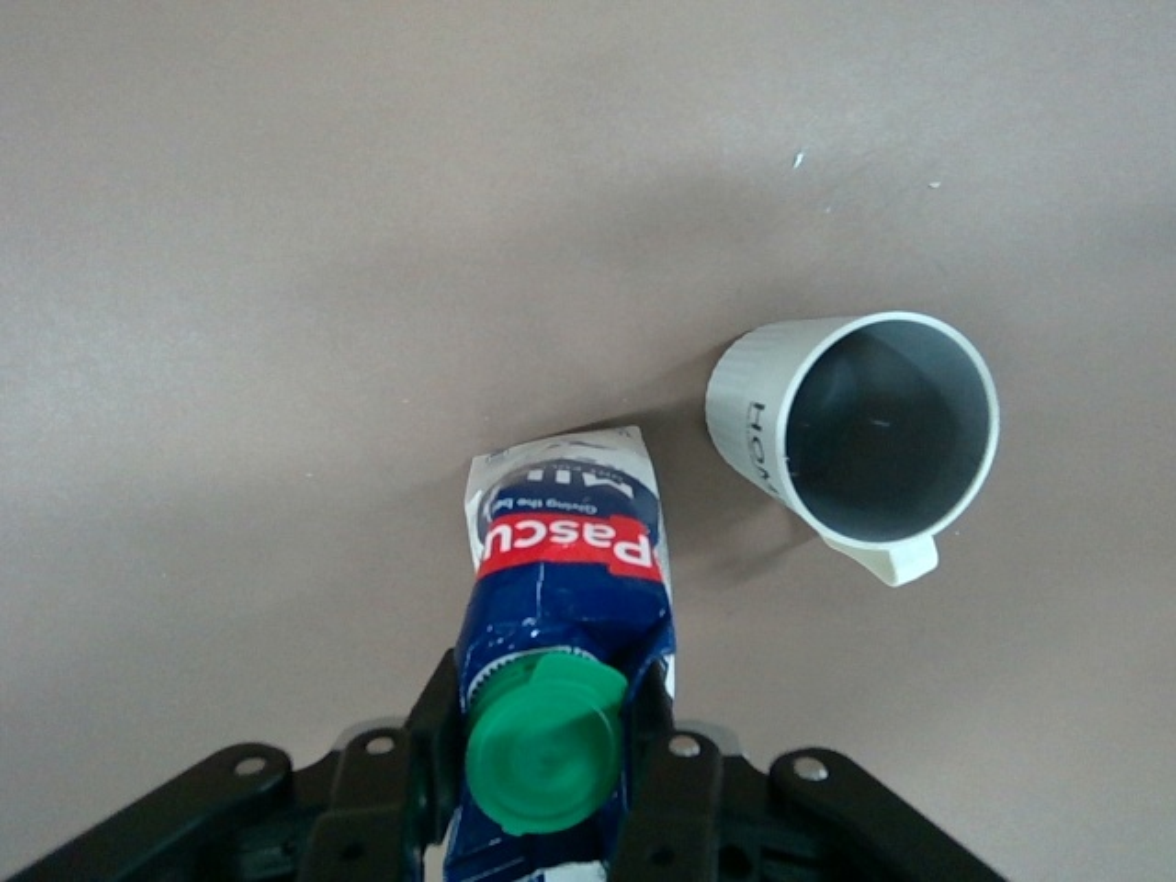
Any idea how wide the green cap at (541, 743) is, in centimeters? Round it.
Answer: 3
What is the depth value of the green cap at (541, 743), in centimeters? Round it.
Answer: 13
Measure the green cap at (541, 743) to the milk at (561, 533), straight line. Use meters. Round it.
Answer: 0.05
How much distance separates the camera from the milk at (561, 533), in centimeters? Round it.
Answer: 16
